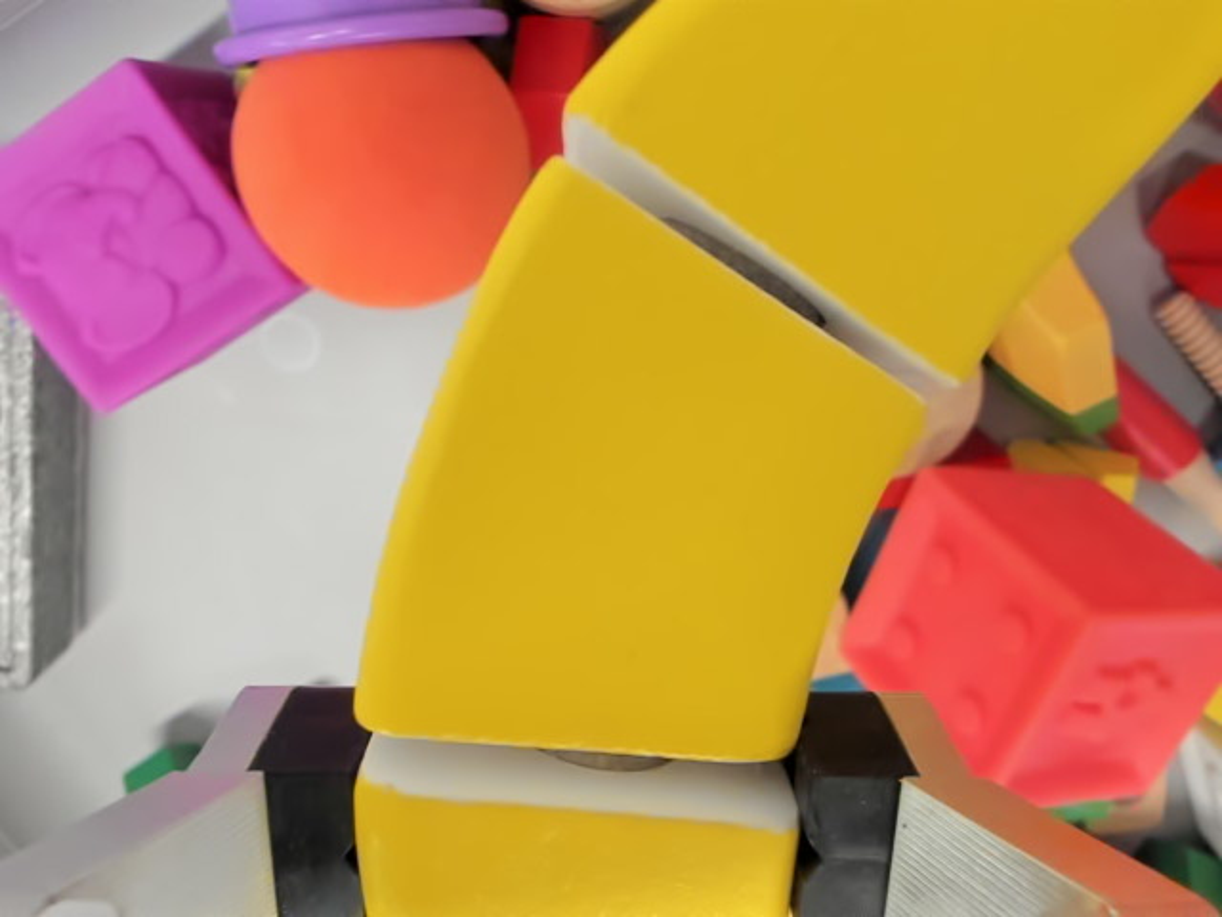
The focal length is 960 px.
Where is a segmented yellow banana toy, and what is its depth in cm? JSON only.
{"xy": [648, 480], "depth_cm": 8.5}
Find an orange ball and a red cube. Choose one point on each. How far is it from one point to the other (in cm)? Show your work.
Orange ball: pixel (379, 170), depth ≈ 18.0 cm
Red cube: pixel (1041, 623), depth ≈ 19.1 cm
Difference across the image ≈ 15.4 cm
Depth difference = 19.1 − 18.0 = 1.1 cm
Total distance = √(difference across the image² + depth difference²) = √(15.4² + 1.1²) = 15.4 cm
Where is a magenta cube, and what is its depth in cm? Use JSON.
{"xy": [123, 230], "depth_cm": 20.5}
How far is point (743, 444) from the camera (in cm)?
8.5
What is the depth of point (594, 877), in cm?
9.4
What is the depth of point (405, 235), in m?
0.186
